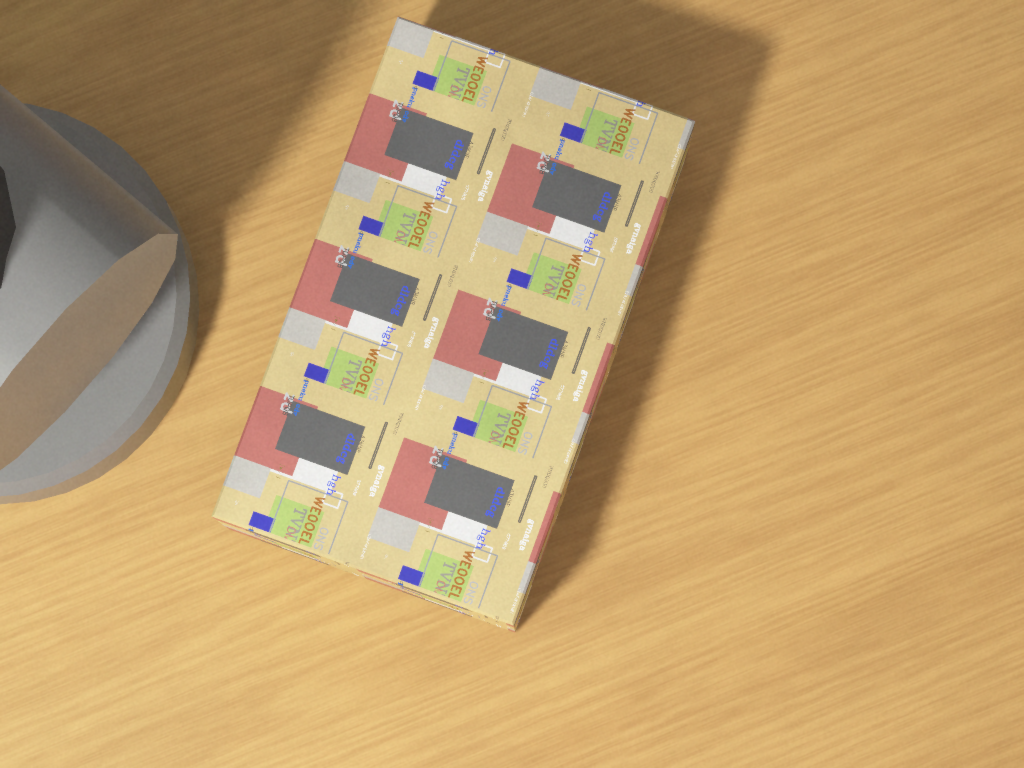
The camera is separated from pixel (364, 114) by 0.99 m.
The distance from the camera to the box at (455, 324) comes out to 0.98 m.
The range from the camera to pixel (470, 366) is 0.98 m.
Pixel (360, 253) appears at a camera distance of 0.98 m.
